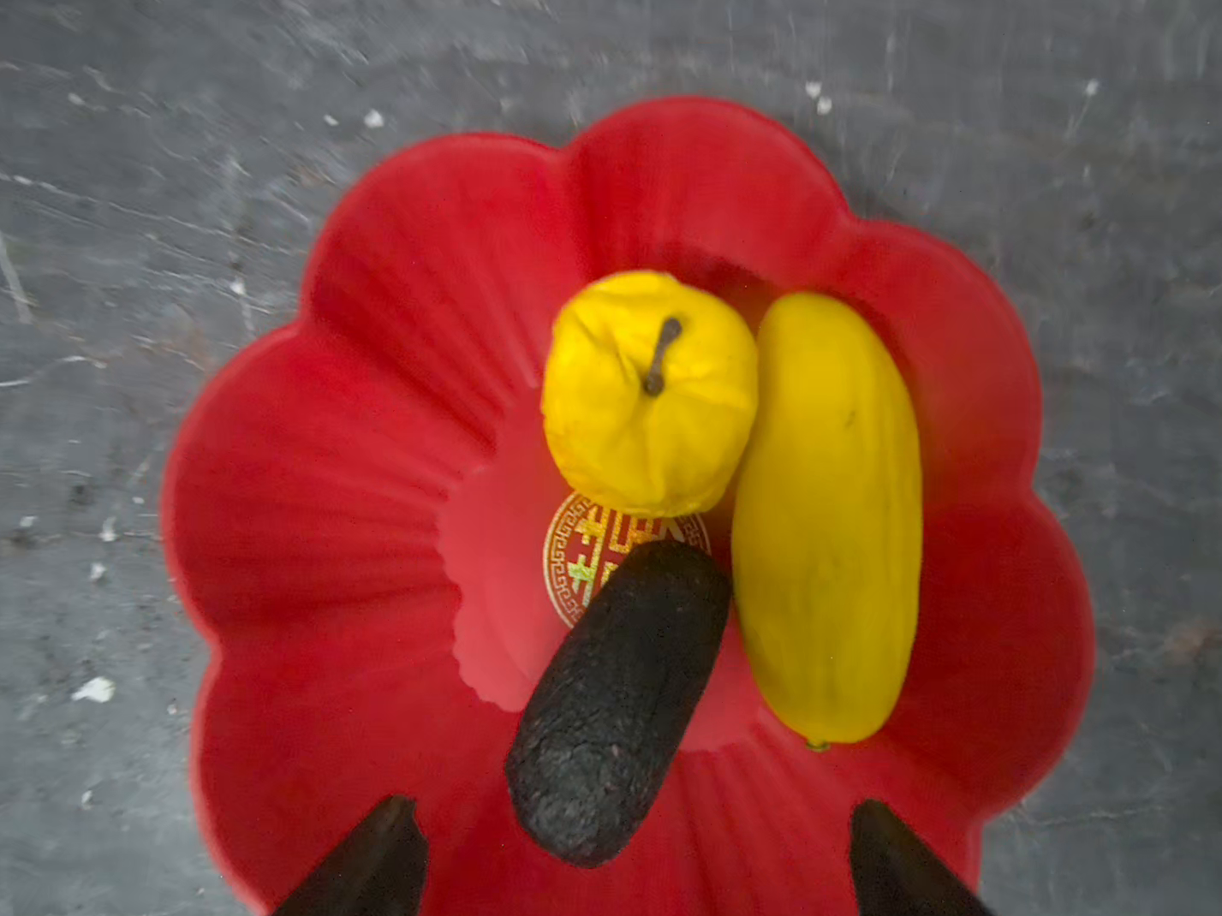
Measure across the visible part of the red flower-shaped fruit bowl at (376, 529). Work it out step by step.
Physical size: about 23.8 cm
Opposite edges: (190, 614), (1055, 521)
Size in pixels = sqrt((1055 - 190)^2 + (614 - 521)^2) = 870 px
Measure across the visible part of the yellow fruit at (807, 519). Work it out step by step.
Physical size: about 5.2 cm
Opposite edges: (733, 519), (921, 519)
Size in pixels = 921 - 733 = 188 px
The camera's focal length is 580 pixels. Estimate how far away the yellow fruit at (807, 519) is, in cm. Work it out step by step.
Depth = focal length * physical size / size in pixels = 580 * 5.2 / 188 = 16.0 cm
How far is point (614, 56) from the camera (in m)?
0.222
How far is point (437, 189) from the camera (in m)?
0.164
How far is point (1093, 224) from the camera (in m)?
0.223
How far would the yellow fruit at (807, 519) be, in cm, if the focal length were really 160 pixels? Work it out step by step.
Depth = focal length * physical size / size in pixels = 160 * 5.2 / 188 = 4.4 cm
